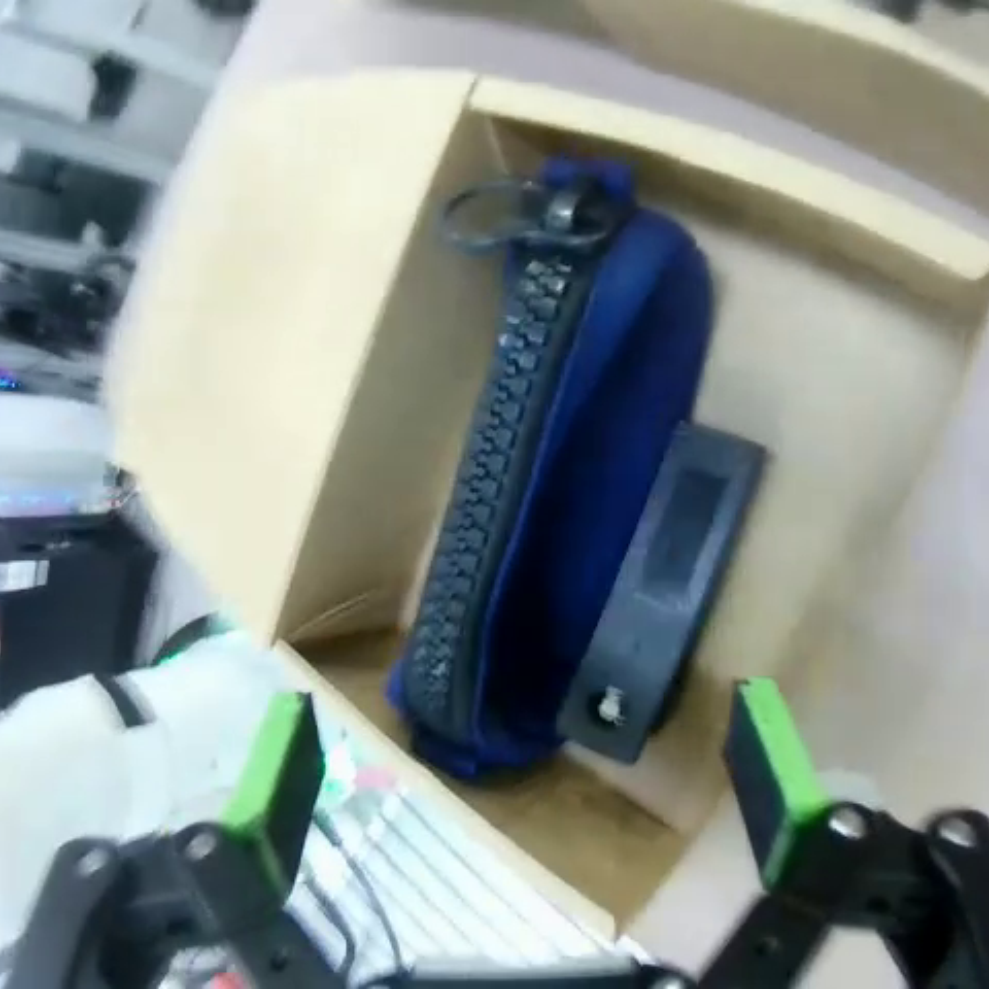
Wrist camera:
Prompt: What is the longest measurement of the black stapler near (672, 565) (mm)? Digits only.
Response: 125

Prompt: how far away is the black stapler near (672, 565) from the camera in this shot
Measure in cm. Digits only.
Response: 25.6

